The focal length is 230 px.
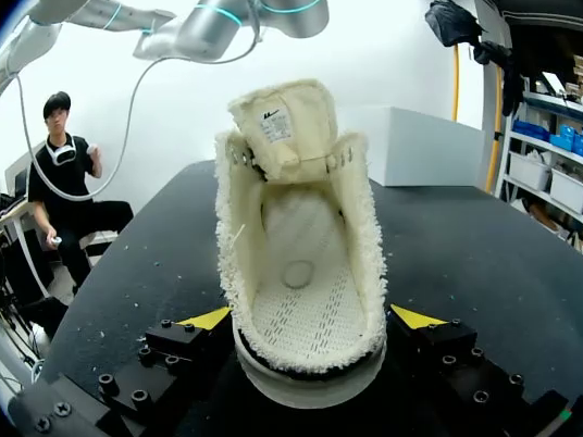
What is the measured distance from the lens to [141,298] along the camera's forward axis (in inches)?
5.50

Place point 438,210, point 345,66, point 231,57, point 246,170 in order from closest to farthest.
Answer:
point 246,170, point 438,210, point 231,57, point 345,66

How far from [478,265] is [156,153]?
64.06 inches

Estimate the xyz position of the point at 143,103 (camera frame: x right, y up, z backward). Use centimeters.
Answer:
(-97.0, 74.1, -111.6)

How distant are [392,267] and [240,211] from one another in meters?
0.13

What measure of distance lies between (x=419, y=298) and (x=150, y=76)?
64.96 inches

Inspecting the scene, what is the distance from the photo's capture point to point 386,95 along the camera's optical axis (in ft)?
4.33

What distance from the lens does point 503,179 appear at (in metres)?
1.44

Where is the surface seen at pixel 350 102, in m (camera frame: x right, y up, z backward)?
(0.375, 0.777, -1.357)

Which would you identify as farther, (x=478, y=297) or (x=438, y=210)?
(x=438, y=210)

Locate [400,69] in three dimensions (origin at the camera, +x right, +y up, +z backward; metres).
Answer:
(0.724, 1.061, -1.220)

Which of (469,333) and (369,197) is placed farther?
(369,197)

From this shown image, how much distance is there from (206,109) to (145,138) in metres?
0.46

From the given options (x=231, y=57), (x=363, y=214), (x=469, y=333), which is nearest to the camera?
(x=469, y=333)

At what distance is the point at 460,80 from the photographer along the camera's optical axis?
1.22 m

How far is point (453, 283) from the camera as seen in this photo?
0.15 m

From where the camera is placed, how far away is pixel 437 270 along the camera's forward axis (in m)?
0.16

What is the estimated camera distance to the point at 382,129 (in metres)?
0.35

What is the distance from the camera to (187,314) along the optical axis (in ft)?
0.43

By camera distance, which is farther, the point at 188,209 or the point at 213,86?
the point at 213,86

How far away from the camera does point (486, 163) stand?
1.51 m

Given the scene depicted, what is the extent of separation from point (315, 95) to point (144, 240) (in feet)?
0.75

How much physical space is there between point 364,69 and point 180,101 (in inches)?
46.88
